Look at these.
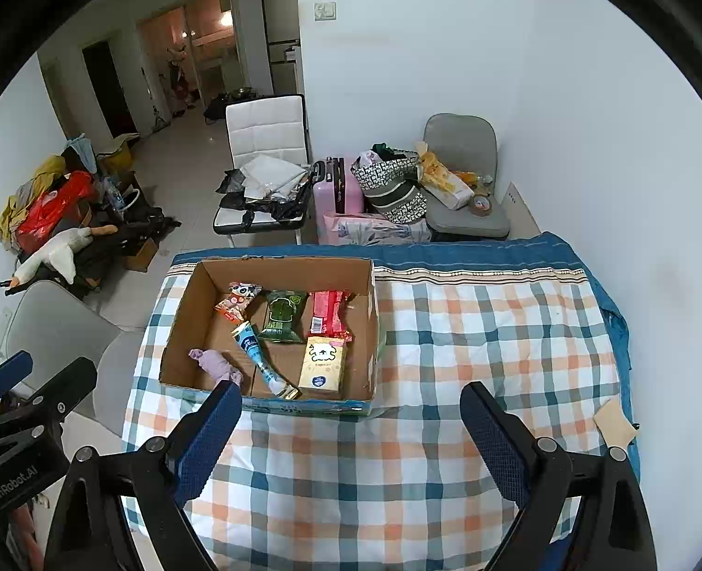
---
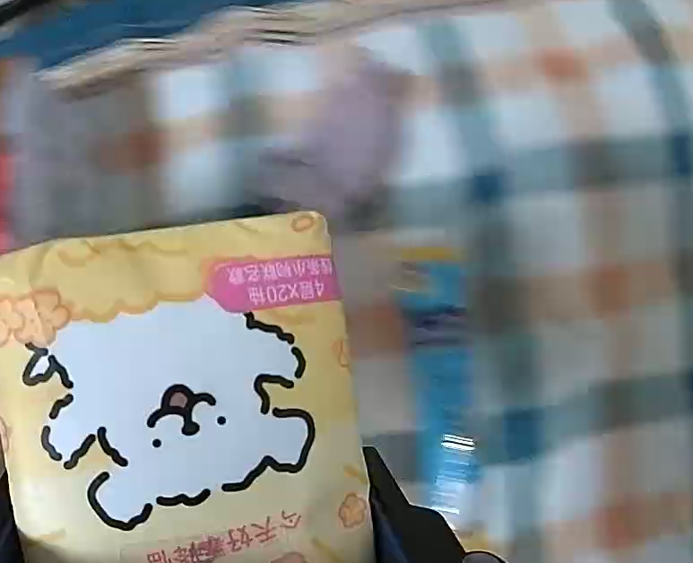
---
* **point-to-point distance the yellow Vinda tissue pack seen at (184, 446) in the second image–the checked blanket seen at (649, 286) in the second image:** 11.7 in
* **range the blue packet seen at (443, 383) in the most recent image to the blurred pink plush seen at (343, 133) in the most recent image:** 5.7 in
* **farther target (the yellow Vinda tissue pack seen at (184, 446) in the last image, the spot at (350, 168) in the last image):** The spot at (350, 168) in the last image
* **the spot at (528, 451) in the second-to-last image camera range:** 2.4 in
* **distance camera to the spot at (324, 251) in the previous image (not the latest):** 25.3 in
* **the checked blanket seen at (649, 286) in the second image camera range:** 11.4 in
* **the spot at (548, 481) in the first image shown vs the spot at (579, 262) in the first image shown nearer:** The spot at (548, 481) in the first image shown
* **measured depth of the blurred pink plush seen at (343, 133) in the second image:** 12.0 in
